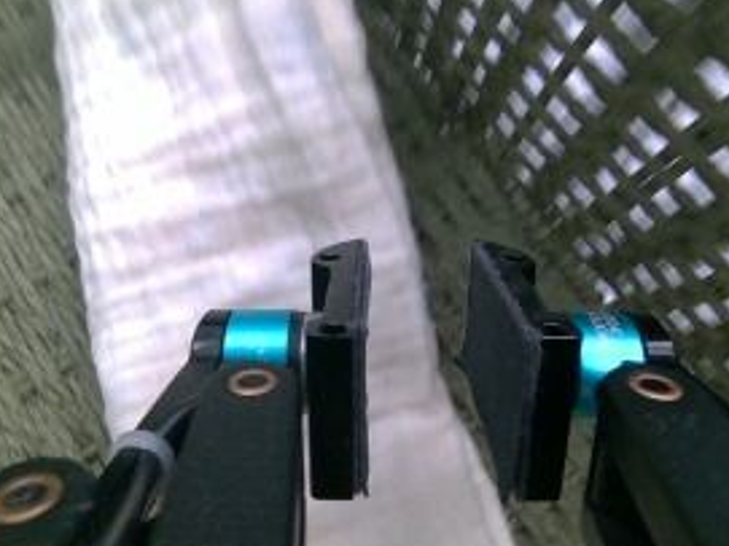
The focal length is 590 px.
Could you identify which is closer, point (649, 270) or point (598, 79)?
point (598, 79)

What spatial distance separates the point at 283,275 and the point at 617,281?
8.4cm

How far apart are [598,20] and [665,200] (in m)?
0.038

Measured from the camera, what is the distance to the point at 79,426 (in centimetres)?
14.3

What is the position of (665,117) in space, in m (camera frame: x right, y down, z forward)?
(0.055, -0.028, 0.106)

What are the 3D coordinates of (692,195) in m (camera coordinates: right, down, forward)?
(0.063, -0.015, 0.111)

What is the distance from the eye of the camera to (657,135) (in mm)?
110

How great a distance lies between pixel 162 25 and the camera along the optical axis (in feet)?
0.409

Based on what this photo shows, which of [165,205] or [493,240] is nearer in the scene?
[165,205]

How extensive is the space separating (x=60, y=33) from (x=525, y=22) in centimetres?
10.5

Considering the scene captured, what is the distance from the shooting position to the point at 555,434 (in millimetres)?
79

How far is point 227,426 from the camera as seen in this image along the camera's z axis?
0.064 m

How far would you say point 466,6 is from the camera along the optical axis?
0.449 feet

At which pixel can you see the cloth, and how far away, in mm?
(192, 143), 130 mm

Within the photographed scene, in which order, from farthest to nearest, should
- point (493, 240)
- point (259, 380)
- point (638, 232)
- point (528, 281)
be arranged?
point (493, 240) > point (638, 232) > point (528, 281) > point (259, 380)

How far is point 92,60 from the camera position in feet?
0.426

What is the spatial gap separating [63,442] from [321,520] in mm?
66

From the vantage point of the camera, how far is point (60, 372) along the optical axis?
146mm
